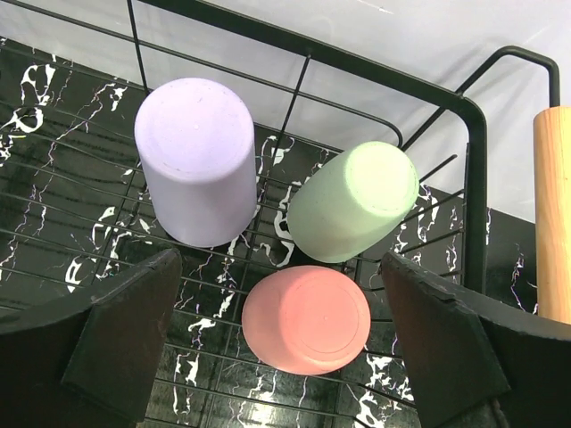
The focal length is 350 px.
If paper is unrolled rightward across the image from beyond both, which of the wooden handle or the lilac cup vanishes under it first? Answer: The lilac cup.
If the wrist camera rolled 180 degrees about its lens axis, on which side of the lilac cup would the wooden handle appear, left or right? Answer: Left.
